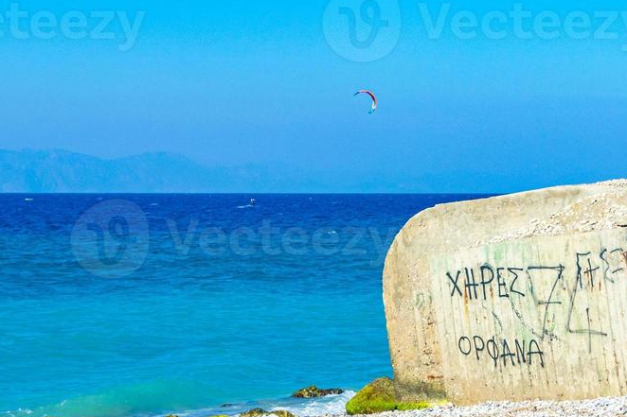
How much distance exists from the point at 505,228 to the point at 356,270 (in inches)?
946

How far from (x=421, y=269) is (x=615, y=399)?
345 centimetres

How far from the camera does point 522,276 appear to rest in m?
13.2

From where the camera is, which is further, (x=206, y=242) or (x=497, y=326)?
(x=206, y=242)

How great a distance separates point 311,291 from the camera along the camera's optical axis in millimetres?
32329

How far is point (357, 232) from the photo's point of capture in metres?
64.4

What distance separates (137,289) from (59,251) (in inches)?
527

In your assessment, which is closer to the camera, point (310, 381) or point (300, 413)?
point (300, 413)

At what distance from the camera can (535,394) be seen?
1316 centimetres

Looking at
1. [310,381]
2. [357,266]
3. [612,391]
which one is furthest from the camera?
[357,266]

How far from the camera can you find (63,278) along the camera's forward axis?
116 feet

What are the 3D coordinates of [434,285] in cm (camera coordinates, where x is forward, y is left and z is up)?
(1407, -143, -91)

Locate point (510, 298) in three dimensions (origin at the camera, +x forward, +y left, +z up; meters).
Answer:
(13.26, -2.22, -1.01)

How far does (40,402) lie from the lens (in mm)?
17998

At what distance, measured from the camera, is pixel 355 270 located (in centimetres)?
3793

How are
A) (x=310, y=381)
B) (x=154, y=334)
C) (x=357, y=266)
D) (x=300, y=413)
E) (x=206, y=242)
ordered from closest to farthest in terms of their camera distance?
(x=300, y=413), (x=310, y=381), (x=154, y=334), (x=357, y=266), (x=206, y=242)

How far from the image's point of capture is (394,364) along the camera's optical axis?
49.9 ft

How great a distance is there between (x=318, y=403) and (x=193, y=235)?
40274 mm

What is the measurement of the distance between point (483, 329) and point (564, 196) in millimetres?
1837

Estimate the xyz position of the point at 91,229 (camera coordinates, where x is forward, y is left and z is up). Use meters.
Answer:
(65.06, 11.76, -1.15)

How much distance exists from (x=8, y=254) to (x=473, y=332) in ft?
105

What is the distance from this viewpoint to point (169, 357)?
2200 centimetres
